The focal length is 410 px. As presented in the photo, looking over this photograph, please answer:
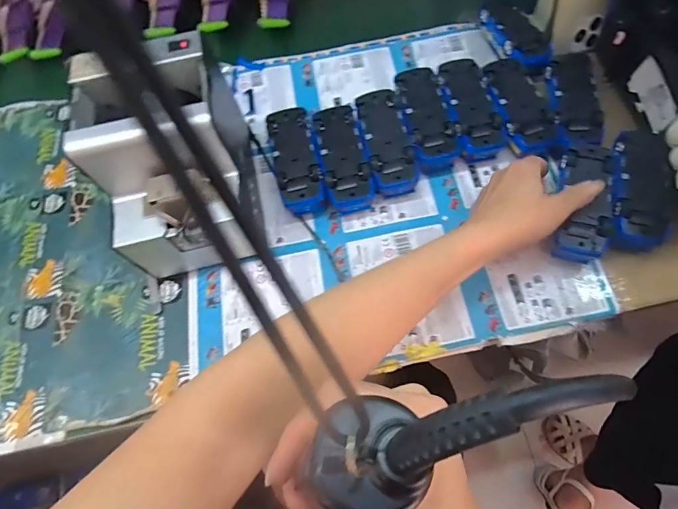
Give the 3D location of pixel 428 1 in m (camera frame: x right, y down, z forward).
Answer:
(0.208, -0.563, 0.914)

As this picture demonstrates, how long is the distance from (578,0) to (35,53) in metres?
0.731

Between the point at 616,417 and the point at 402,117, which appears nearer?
the point at 402,117

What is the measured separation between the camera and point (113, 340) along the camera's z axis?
44.7cm

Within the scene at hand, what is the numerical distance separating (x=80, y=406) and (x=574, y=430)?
3.379 feet

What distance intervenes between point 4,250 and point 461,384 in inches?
37.99

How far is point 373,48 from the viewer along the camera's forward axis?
58.2cm

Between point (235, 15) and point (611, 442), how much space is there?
984mm

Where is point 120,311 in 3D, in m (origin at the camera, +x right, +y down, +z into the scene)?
(-0.230, 0.062, 0.462)

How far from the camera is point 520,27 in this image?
50.9cm

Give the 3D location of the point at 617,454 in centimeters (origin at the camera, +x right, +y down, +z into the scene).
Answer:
(51.0, 36.4, 68.0)

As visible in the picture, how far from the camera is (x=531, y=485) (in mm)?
928

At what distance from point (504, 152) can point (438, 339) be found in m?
0.237

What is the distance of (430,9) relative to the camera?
92.4 centimetres

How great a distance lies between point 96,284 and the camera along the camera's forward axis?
48.2 centimetres

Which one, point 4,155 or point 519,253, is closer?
point 519,253

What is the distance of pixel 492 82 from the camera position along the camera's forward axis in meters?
0.477

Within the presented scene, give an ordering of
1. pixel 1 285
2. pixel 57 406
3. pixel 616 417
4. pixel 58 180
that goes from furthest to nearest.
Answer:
pixel 616 417
pixel 58 180
pixel 1 285
pixel 57 406

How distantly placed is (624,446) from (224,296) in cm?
73.3

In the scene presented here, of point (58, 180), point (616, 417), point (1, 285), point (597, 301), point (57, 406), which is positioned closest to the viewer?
point (597, 301)

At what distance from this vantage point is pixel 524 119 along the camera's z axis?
45.2cm

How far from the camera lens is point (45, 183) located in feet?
1.820

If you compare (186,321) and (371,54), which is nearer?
(186,321)
